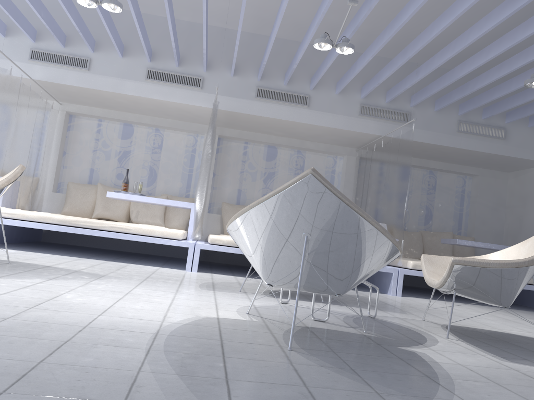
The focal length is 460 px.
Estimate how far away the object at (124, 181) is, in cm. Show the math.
Edge pixels: (127, 169), (124, 191)
True size ≈ 27.7 cm
Apparent size = √((127 − 124)² + (191 − 169)²) = 22 px
Distance = focal length × true size / apparent size = 460 × 27.7 / 22 = 579.2 cm
